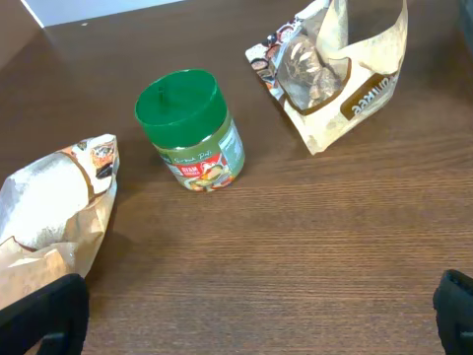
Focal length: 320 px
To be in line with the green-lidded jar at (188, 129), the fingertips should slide 61 millimetres to the left.
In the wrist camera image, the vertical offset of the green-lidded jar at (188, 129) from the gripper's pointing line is 3 millimetres up.
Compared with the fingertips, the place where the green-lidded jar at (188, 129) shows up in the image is higher.
